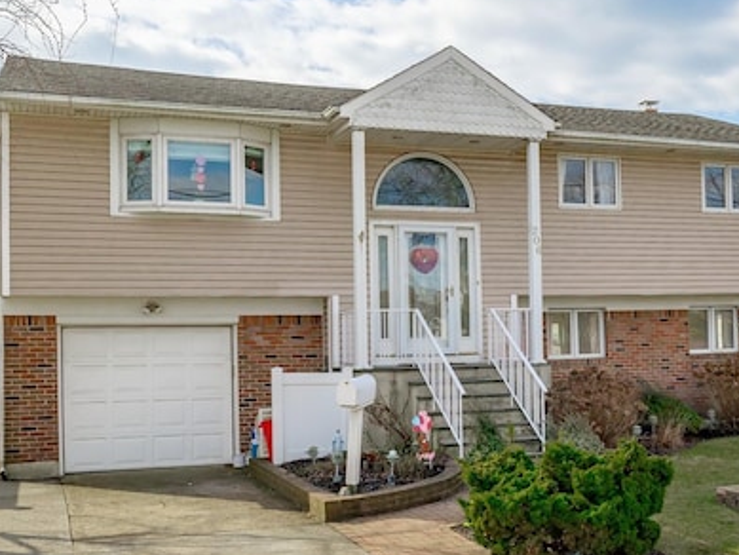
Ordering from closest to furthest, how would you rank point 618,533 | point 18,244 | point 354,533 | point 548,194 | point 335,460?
1. point 618,533
2. point 354,533
3. point 335,460
4. point 18,244
5. point 548,194

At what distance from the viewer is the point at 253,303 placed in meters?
14.0

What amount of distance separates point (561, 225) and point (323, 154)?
14.1 ft

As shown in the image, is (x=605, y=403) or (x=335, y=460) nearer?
(x=335, y=460)

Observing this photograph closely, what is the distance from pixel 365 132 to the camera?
13.7 m

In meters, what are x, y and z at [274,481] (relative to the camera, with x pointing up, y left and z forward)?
(-2.56, 1.18, 11.31)

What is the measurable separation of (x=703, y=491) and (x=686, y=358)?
21.7 ft

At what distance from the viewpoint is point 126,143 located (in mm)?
13288

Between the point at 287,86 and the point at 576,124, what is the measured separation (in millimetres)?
5234

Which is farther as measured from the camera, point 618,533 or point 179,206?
point 179,206

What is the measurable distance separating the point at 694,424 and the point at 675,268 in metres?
2.95

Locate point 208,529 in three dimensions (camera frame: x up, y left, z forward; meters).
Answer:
(-2.54, 1.61, 9.13)

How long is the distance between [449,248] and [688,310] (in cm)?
507

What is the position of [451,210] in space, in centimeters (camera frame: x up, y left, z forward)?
(112, -137, 1483)

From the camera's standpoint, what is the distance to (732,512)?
29.4 ft

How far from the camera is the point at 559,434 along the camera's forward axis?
37.3 ft

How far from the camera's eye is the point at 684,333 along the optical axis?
16.2 metres

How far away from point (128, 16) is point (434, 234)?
7.57m

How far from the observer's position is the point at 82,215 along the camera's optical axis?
13061 millimetres

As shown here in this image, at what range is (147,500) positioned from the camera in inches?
427

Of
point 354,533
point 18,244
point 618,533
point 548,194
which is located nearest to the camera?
point 618,533

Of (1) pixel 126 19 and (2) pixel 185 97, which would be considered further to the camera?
(2) pixel 185 97

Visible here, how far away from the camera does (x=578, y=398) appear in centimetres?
1287
